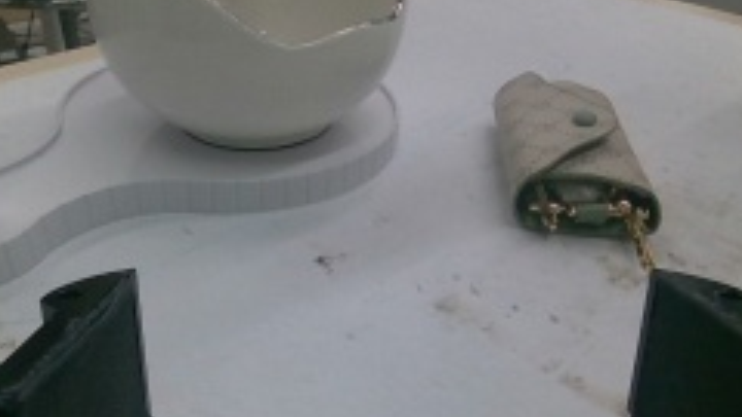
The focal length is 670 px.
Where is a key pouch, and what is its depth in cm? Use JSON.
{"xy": [573, 171], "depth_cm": 27.2}
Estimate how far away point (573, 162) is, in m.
0.277
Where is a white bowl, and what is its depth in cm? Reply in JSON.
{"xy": [217, 63], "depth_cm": 24.8}
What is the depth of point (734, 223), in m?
0.301
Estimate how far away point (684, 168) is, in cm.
34.5
